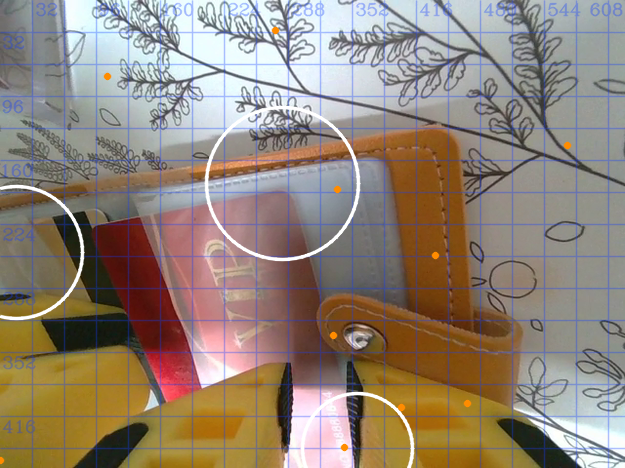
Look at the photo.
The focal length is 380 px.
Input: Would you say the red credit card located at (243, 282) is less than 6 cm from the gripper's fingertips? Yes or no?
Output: yes
